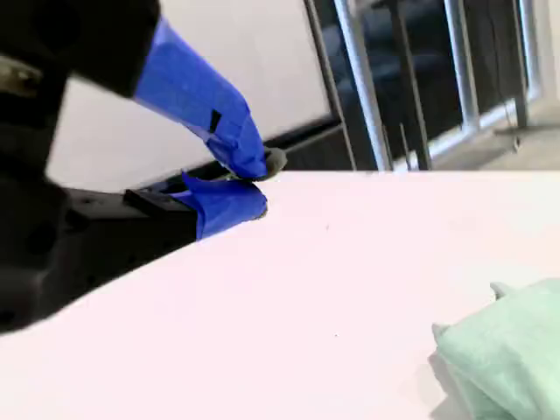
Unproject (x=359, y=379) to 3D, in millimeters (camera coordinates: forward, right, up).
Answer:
(227, 35, -116)

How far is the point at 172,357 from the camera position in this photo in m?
0.31

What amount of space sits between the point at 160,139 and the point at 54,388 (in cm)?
61.1

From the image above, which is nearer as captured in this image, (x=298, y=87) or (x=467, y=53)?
(x=298, y=87)

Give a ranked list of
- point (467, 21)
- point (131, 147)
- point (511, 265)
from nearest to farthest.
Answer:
1. point (511, 265)
2. point (131, 147)
3. point (467, 21)

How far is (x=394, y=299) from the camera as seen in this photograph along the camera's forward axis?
0.905 feet

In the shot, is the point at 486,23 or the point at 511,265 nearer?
the point at 511,265

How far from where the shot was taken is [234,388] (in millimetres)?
254

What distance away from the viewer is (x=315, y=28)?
931mm

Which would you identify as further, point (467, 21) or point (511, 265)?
point (467, 21)

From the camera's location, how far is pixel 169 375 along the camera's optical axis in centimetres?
29.1

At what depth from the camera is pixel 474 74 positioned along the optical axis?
1.80 metres

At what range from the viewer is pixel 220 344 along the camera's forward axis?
0.30 meters

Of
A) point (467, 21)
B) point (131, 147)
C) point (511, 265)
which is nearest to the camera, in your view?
point (511, 265)

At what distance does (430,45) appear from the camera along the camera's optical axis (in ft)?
5.39

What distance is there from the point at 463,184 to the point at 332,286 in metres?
0.19

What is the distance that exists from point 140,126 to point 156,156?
2.94 inches

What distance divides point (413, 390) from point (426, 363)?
0.02 metres

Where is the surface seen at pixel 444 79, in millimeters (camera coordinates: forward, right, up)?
(1732, 659, 616)

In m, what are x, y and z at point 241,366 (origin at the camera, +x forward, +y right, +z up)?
(0.271, -0.041, -0.128)

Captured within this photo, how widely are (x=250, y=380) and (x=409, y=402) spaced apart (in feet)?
0.35

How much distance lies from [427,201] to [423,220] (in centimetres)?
3.8

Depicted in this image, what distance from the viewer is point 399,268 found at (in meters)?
0.30
